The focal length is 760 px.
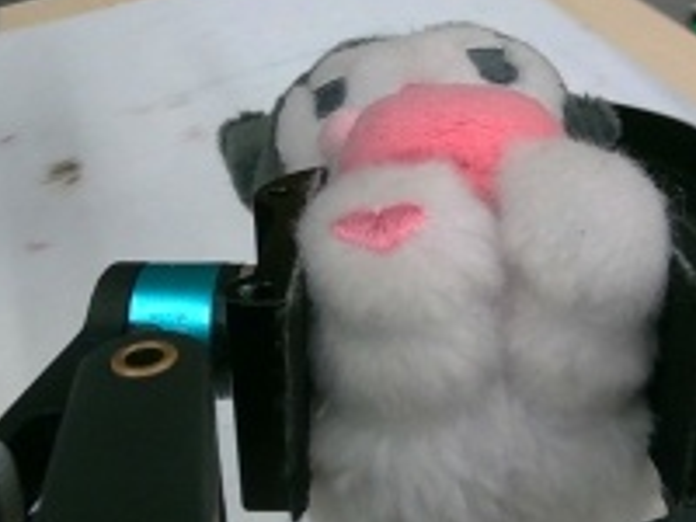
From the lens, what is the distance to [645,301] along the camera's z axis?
0.077m

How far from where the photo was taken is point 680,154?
0.365 meters

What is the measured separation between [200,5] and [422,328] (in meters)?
0.511

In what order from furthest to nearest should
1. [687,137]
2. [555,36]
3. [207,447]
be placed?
1. [555,36]
2. [687,137]
3. [207,447]

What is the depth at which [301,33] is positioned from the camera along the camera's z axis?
1.646 ft

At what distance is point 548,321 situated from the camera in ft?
0.251

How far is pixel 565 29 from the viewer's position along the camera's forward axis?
0.483m

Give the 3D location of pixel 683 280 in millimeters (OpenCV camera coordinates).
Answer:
(35, 2, 77)

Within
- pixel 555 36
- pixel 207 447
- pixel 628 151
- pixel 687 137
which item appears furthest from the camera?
pixel 555 36

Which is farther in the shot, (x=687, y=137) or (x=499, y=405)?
(x=687, y=137)

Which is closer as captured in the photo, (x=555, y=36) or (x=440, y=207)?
(x=440, y=207)

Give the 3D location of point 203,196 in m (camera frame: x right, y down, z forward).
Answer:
(-0.074, -0.034, 0.394)

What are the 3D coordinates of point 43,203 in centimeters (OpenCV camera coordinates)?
(-15.7, -3.0, 39.8)

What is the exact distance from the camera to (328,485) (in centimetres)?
8.3

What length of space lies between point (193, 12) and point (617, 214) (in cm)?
50.4

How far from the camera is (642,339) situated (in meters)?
0.080

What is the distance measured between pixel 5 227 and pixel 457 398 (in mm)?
362

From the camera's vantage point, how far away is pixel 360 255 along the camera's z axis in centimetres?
7.6

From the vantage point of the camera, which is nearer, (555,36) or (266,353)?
(266,353)

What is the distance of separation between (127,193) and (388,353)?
34.8cm

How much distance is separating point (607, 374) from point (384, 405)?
23 mm

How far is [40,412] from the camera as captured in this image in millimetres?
69

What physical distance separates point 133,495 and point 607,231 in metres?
0.050
